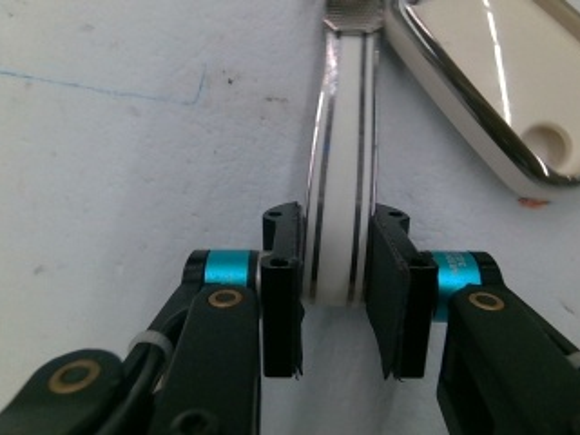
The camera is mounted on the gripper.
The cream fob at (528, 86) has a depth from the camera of 10.7 centimeters.
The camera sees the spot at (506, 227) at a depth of 10.9 centimeters.
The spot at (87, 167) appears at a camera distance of 12.6 centimeters.
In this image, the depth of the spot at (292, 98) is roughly 11.8 centimeters.
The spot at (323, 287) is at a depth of 8.7 centimeters.
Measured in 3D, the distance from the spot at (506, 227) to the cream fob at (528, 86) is 3.9 centimeters.
